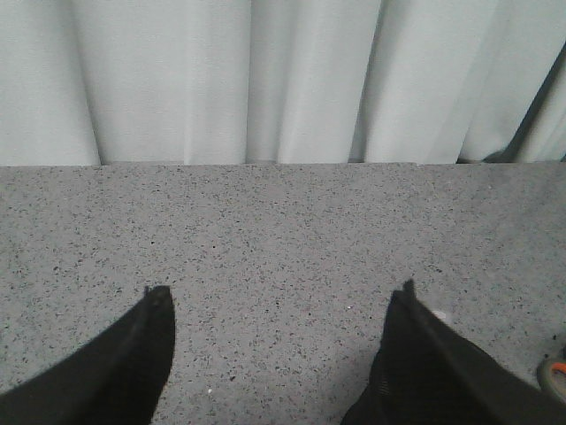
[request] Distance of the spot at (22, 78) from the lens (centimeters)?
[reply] About 38.0 cm.
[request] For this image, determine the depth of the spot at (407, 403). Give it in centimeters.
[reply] About 9.8 cm.
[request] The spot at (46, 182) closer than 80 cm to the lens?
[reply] Yes.
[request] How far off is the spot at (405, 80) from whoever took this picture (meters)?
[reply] About 0.480 m.
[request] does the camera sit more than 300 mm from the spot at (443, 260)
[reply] Yes.
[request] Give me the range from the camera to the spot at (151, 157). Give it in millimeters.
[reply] About 501 mm.
